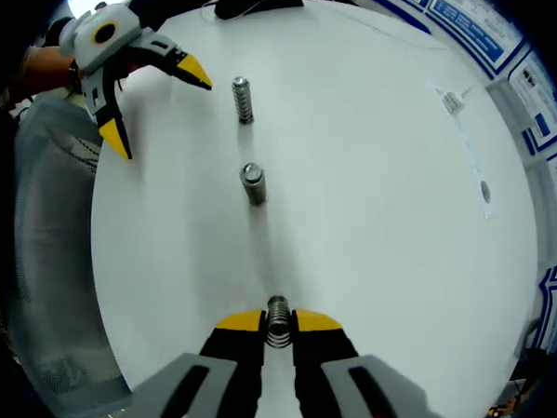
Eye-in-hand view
[INFO] the small coiled metal spring at (276, 328) observed depth (cm): 9.3
[INFO] the surface at (336, 276) z-depth (cm): 15.9
[INFO] z offset the surface at (264, 59) from the surface at (180, 246) (cm): 6.3
[INFO] deeper of the surface at (182, 276) and the surface at (403, 145): surface at (403, 145)
[INFO] depth to the surface at (142, 337) (cm): 13.4
[INFO] the surface at (416, 249) camera distance (cm): 16.6
[INFO] the small coiled metal spring at (276, 328)–the surface at (182, 276) distance (cm): 10.5
